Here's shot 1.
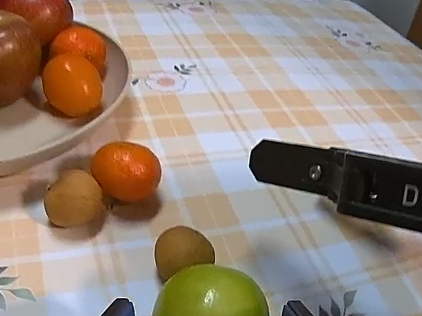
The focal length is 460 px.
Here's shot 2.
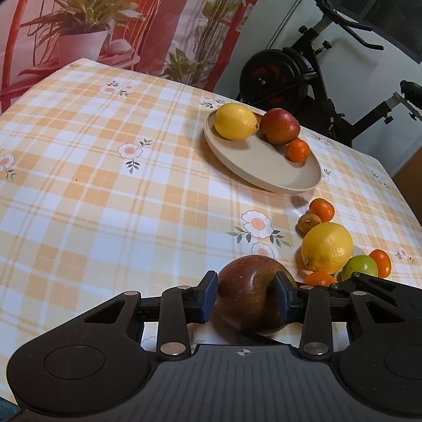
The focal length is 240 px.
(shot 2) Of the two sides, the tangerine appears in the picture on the right.
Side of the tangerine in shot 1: left.
